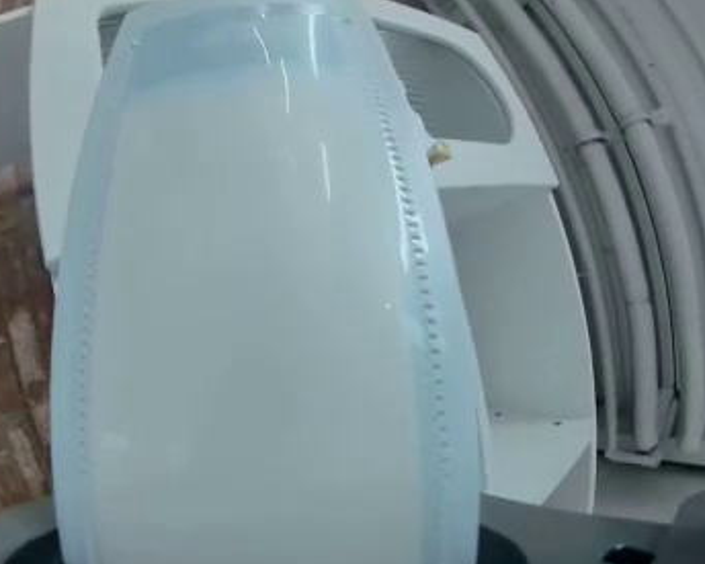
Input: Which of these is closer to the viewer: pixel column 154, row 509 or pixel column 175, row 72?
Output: Pixel column 154, row 509.
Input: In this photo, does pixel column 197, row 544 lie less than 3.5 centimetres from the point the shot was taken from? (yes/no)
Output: No.
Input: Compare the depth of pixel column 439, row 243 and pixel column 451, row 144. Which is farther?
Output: Pixel column 451, row 144.
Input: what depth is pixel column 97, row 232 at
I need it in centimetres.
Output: ~6.0 centimetres.
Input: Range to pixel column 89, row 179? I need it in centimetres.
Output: ~6.3 centimetres.
